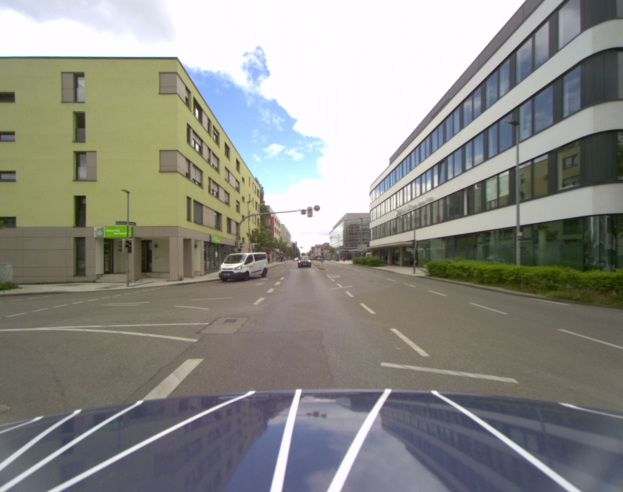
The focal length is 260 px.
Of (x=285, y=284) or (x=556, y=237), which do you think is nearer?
(x=285, y=284)

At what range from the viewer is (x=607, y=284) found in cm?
915

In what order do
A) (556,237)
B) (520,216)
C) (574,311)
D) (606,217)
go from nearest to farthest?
(574,311) → (606,217) → (520,216) → (556,237)

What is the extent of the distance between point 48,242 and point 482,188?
107 feet

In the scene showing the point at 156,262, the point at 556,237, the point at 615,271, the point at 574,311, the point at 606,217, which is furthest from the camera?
the point at 556,237

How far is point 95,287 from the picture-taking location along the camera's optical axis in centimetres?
1578

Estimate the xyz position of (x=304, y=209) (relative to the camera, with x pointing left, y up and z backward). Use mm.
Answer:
(677, 3258, -23774)

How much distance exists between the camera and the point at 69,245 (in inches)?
718

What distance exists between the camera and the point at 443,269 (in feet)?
60.1

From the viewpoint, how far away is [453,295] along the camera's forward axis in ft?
36.0

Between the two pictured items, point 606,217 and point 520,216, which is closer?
point 606,217

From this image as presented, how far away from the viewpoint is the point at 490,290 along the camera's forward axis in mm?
13101

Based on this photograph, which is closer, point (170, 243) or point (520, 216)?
point (520, 216)

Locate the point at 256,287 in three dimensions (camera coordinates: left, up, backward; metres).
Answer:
(3.14, -2.37, -14.73)

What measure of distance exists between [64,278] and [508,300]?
26.4 m

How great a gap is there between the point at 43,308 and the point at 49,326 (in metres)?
4.18

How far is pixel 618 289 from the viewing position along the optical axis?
892 centimetres

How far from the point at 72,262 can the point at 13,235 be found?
15.4ft

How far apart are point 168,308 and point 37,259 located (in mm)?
17609

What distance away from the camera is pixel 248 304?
31.0 ft

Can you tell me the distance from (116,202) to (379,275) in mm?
20302

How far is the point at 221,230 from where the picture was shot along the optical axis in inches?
1144

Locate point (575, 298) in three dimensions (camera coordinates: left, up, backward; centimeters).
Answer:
(-931, -189, -972)
